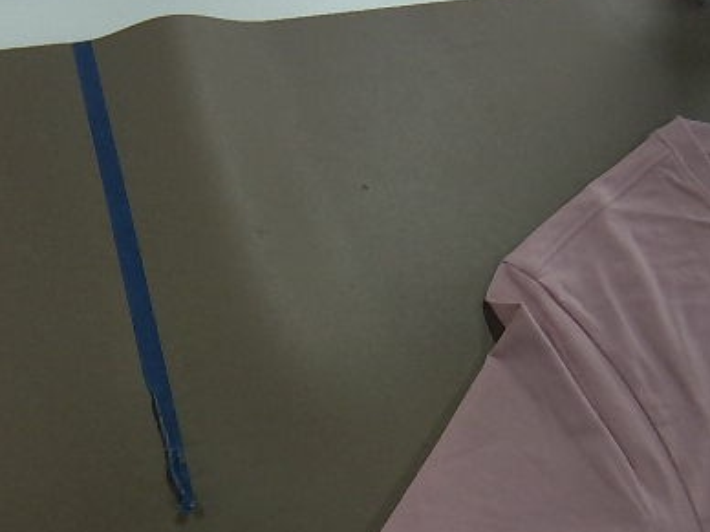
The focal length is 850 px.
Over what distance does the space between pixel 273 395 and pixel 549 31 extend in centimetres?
28.3

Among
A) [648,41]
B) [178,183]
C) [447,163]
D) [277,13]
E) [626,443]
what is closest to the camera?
[626,443]

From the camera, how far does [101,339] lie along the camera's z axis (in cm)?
36.1

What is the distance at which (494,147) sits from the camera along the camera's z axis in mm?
458

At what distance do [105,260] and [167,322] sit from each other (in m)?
0.042

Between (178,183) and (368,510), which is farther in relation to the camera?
(178,183)

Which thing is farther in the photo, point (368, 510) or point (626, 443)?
point (626, 443)

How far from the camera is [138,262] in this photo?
0.383 metres

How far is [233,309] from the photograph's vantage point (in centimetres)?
38.0

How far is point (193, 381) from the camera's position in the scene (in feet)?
1.179

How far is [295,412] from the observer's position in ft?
1.187

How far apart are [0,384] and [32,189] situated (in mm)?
98

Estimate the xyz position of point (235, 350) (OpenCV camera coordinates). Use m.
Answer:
(-0.053, 0.037, 0.370)

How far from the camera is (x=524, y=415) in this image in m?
0.381

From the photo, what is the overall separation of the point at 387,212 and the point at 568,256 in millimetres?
93

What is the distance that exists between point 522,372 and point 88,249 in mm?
205

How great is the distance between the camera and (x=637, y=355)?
16.06 inches

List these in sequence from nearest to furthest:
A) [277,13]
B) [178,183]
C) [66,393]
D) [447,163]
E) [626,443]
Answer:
[66,393]
[626,443]
[178,183]
[447,163]
[277,13]

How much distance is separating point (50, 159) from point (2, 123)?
3.1cm

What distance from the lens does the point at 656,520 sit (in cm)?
36.7

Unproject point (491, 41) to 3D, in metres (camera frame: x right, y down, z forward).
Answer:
(0.077, -0.128, 0.497)

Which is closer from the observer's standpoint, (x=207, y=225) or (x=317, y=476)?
(x=317, y=476)

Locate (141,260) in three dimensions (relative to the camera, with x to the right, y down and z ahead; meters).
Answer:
(-0.097, -0.003, 0.384)
